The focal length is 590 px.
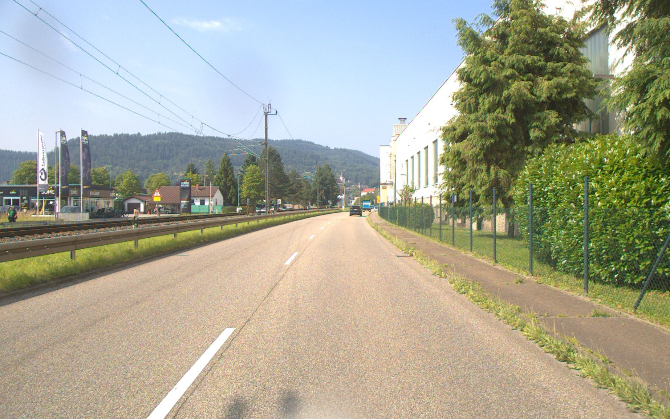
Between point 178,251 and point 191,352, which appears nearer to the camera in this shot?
point 191,352

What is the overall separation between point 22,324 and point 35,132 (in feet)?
195

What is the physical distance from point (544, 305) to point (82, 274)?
885 centimetres

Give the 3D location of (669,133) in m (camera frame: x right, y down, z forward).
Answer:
(4.33, -0.93, 7.50)

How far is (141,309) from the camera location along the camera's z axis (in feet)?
28.0

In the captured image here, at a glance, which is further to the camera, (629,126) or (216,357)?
(629,126)

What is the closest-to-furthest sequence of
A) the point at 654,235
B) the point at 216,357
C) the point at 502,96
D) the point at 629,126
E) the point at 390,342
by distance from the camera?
the point at 216,357 < the point at 390,342 < the point at 629,126 < the point at 654,235 < the point at 502,96

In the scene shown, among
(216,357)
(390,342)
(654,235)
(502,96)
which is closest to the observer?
(216,357)

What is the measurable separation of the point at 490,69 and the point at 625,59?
25.8ft

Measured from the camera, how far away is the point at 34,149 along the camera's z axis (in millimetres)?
59820

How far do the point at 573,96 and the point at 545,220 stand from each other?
6718 millimetres

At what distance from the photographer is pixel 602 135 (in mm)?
11979

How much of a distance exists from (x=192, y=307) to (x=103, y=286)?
2.90 metres

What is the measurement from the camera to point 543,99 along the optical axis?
17.8m

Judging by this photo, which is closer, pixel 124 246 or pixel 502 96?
pixel 124 246

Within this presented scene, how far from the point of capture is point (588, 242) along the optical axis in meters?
10.3

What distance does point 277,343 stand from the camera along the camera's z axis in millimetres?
6629

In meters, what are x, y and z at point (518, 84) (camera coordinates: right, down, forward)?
(5.34, -3.46, 16.91)

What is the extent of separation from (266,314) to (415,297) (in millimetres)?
2917

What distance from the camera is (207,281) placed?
1187 cm

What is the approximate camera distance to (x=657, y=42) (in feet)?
25.1

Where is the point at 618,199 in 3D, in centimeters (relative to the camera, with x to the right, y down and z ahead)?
(469, -15, 963)

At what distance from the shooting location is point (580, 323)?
23.9 ft
